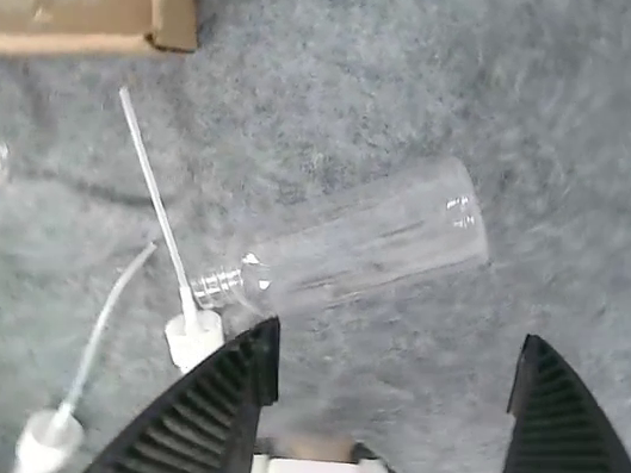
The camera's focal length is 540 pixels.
In camera coordinates, the uncapped bottle seen at (354, 253) has a depth of 236 millimetres.
The spot at pixel (204, 293) appears at a camera distance of 245 millimetres.
Measured from the camera, the farther of the spot at pixel (487, 119) and the spot at pixel (389, 385) is the spot at pixel (389, 385).
The camera sees the spot at pixel (441, 74) at a depth of 212 millimetres.
From where the picture was taken, the spot at pixel (461, 394) is about 251 millimetres away.
The range from the camera to the spot at pixel (173, 178) is 232 millimetres.
In this image, the depth of the spot at pixel (57, 68) is roughly 223 millimetres.
As the crow flies, the spot at pixel (204, 293) to the uncapped bottle seen at (354, 253) is 71 millimetres.
